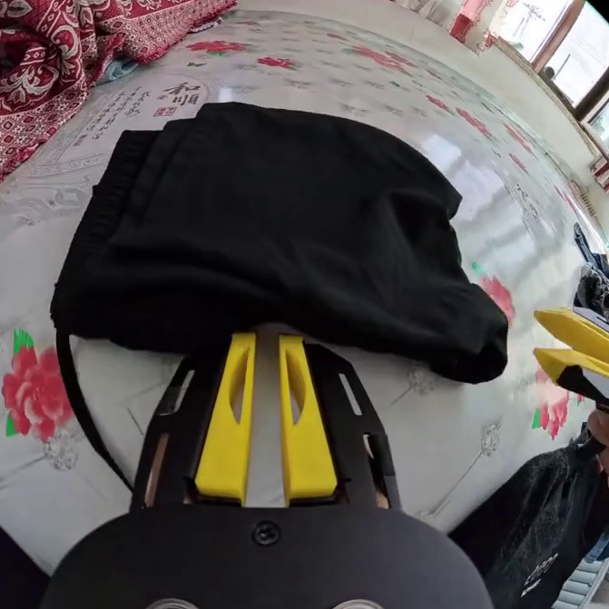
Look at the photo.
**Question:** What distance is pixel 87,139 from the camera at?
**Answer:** I'd estimate 24.6 centimetres.

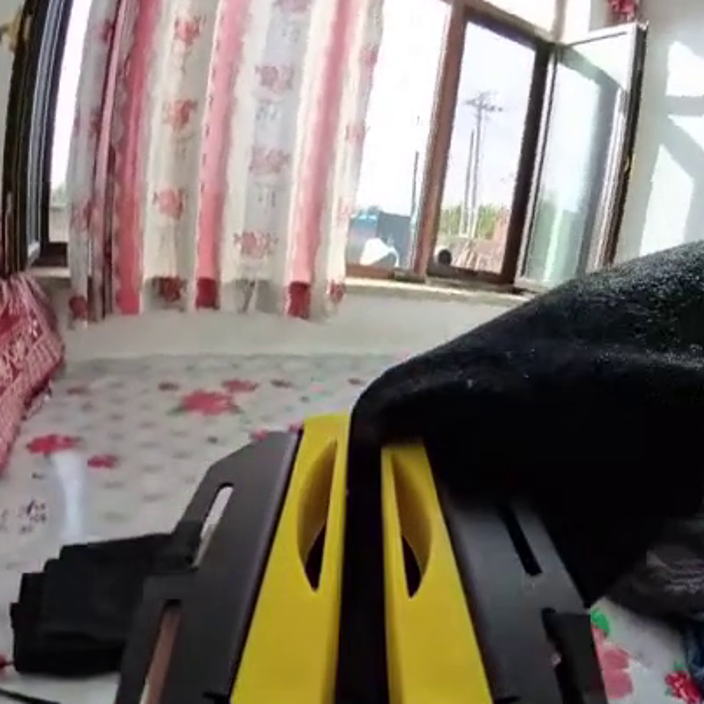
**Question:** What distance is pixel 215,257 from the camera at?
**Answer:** I'd estimate 200.8 centimetres.

